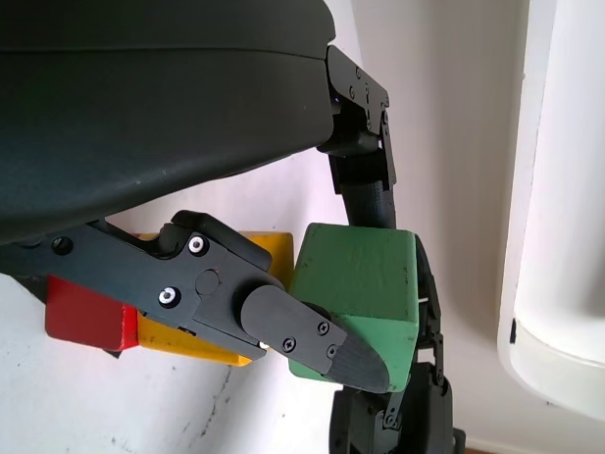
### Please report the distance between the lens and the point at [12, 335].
13.3 cm

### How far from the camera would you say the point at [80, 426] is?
15.7 cm

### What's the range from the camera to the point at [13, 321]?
13.3 cm

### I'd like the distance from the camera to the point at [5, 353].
13.1 cm

